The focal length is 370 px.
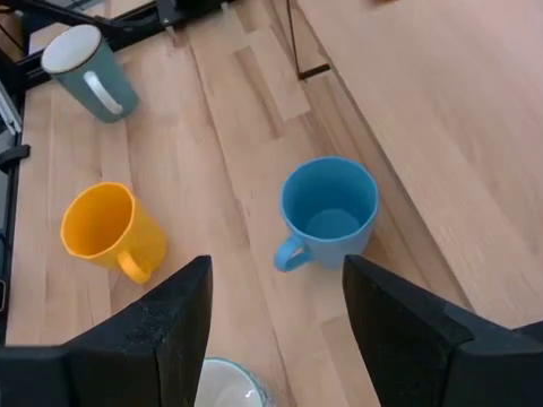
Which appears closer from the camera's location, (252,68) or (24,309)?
(24,309)

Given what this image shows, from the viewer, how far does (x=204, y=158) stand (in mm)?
511

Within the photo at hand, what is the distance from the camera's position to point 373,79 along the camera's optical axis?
32.4 cm

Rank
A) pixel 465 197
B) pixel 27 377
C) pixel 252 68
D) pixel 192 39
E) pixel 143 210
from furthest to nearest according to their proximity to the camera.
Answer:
pixel 192 39, pixel 252 68, pixel 143 210, pixel 465 197, pixel 27 377

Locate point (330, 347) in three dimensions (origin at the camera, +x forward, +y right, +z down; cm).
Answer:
(36.9, 5.9, 14.4)

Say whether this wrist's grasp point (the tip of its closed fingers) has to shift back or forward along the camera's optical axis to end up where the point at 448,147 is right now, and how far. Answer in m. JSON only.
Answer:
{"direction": "forward", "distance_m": 0.170}

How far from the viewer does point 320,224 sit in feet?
1.389

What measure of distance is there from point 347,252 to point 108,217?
0.907 feet

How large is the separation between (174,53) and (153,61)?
0.135ft

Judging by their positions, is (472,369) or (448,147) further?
(448,147)

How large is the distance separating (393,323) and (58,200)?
570mm

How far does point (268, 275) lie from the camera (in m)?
0.415

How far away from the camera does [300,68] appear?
0.553 metres

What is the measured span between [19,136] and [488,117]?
694 mm

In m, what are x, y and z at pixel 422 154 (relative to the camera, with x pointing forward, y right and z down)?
(0.281, 0.112, -0.036)

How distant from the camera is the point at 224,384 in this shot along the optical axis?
1.160 feet

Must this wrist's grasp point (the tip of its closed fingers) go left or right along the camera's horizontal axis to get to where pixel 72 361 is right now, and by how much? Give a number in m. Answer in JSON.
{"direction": "left", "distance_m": 0.022}

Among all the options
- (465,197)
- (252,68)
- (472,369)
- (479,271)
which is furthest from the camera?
(252,68)

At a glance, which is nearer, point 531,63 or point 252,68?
point 531,63

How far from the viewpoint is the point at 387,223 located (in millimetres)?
417

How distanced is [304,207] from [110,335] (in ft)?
1.138

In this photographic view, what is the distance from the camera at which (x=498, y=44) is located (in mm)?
314

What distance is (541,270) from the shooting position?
22.9 cm

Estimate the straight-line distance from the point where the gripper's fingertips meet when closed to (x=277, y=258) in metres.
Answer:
0.234

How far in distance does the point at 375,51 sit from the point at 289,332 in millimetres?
285

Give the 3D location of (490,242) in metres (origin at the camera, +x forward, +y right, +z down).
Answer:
(0.242, 0.139, 0.025)

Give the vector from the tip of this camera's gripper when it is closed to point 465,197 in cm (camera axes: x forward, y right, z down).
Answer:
(15.0, 12.9, -2.4)
